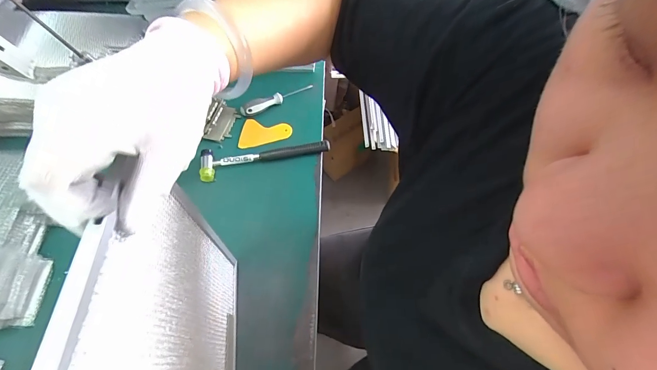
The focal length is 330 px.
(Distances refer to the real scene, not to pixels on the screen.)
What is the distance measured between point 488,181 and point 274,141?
472 millimetres

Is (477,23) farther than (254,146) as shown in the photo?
No

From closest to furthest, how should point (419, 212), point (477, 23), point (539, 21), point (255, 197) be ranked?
point (539, 21) → point (477, 23) → point (419, 212) → point (255, 197)

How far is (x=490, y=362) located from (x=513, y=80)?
0.195m

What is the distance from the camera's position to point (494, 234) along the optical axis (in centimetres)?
23.6

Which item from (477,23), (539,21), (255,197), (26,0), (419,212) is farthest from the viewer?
(26,0)

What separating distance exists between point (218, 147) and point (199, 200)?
116 millimetres

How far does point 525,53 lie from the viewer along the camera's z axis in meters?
0.222

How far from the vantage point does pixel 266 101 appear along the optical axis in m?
0.666

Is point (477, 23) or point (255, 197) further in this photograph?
point (255, 197)

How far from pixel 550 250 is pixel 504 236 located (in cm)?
16.1

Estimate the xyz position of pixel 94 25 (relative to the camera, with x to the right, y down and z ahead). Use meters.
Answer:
(-0.501, -0.341, 0.699)

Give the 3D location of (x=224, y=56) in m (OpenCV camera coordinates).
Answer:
(-0.077, -0.094, 0.240)

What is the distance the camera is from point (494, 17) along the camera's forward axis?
0.781 feet

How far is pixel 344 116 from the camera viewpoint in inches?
51.13

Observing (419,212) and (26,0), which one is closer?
(419,212)

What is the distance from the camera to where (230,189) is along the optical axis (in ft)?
2.033

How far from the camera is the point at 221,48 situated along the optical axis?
0.779 feet

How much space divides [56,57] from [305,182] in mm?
696

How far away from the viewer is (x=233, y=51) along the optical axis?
0.800 ft

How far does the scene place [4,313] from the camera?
1.563 ft

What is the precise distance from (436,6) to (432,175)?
0.461ft

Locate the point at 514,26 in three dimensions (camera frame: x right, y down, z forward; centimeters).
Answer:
(13.1, -11.1, 23.0)
